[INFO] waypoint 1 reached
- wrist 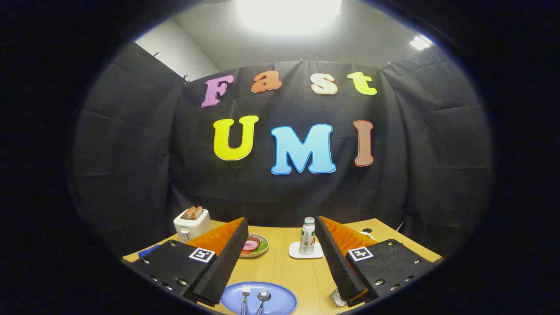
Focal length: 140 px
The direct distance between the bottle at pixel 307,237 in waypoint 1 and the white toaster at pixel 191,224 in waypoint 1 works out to 449 mm.
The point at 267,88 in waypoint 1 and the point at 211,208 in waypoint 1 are 1001 mm apart.
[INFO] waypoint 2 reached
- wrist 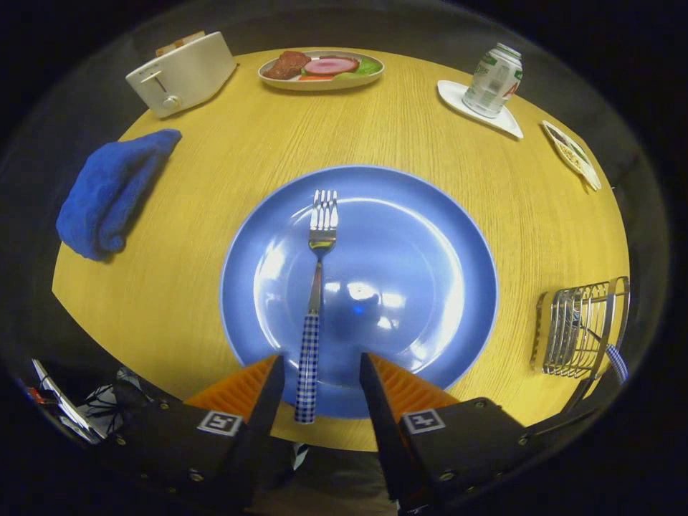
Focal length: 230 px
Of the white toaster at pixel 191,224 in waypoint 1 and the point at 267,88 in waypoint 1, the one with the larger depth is the point at 267,88 in waypoint 1.
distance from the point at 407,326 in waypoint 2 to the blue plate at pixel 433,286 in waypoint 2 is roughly 42 mm
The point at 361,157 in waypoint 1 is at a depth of 748 mm.
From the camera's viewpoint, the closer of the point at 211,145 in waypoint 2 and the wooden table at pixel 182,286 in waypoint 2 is the wooden table at pixel 182,286 in waypoint 2.
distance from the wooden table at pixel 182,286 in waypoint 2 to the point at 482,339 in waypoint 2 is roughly 261 mm
